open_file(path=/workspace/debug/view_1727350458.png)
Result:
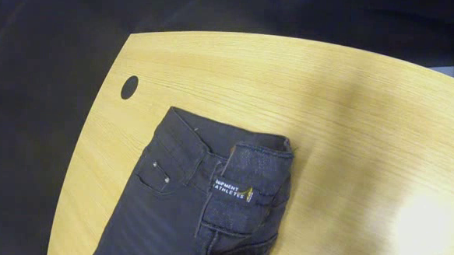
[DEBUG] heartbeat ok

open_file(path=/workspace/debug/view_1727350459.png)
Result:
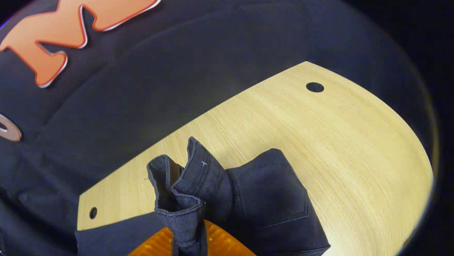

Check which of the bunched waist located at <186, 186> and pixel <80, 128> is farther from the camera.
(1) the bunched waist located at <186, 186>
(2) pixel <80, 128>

(2) pixel <80, 128>

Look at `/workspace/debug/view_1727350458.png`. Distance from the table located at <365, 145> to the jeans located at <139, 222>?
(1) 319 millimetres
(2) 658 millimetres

(1) 319 millimetres

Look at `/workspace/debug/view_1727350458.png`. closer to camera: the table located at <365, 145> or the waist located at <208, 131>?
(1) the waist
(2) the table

(2) the table

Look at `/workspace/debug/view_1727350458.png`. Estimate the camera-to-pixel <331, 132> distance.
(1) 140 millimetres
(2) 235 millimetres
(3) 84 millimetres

(2) 235 millimetres

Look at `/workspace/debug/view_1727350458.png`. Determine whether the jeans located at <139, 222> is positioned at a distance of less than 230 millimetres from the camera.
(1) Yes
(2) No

(2) No

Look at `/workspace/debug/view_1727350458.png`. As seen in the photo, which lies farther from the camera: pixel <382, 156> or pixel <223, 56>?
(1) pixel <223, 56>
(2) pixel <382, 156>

(1) pixel <223, 56>

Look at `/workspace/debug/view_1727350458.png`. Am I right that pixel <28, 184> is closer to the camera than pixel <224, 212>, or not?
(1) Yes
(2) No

(2) No

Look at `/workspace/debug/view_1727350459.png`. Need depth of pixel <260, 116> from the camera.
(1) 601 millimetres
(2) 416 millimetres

(2) 416 millimetres

